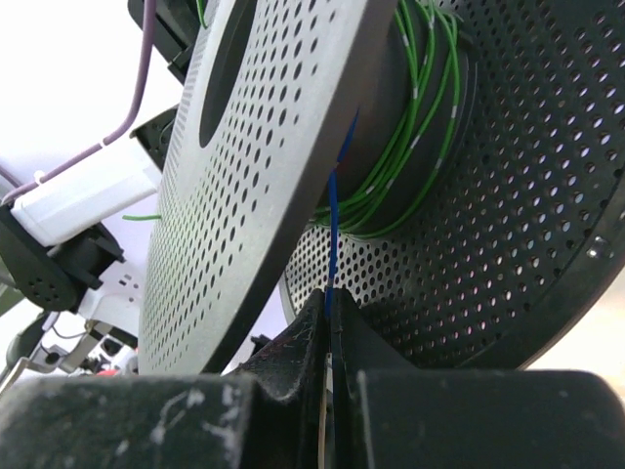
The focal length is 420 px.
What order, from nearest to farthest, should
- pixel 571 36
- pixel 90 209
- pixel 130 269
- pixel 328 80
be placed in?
pixel 328 80, pixel 571 36, pixel 90 209, pixel 130 269

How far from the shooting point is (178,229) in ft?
0.542

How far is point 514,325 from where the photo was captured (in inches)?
3.92

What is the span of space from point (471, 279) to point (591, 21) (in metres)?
0.069

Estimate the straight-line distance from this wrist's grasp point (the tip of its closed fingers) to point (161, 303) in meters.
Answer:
0.066

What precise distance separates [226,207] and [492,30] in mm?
94

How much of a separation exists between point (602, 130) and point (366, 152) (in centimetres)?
5.9

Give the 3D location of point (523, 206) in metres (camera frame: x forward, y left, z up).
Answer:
(0.103, -0.054, 0.007)

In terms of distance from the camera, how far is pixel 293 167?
0.080 m

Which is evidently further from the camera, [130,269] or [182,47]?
[130,269]

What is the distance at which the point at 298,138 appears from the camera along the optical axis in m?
0.081

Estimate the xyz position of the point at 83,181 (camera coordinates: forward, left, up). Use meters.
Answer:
(0.406, 0.211, 0.049)

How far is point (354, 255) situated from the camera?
16.6cm

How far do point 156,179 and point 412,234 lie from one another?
11.77 inches

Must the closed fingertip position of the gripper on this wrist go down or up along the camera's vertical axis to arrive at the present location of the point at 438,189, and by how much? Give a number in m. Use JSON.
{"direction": "up", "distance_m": 0.036}

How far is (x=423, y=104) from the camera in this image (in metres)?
0.121

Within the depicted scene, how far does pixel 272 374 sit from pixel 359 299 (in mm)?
87

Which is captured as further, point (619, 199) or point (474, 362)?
point (474, 362)

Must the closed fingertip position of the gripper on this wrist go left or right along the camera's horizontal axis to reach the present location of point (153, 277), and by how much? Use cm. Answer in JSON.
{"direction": "left", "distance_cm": 7.6}

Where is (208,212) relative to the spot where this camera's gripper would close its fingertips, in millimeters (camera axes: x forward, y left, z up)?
(-18, 39, 28)

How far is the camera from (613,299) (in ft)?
1.137

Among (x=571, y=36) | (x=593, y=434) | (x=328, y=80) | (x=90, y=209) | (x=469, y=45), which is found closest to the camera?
(x=593, y=434)

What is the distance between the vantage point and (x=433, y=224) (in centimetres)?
13.1

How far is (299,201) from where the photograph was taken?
3.08 inches

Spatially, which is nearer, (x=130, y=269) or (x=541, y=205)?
(x=541, y=205)

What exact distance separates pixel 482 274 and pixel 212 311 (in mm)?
71

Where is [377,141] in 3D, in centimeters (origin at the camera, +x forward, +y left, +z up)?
(12.1, -1.9, 2.7)
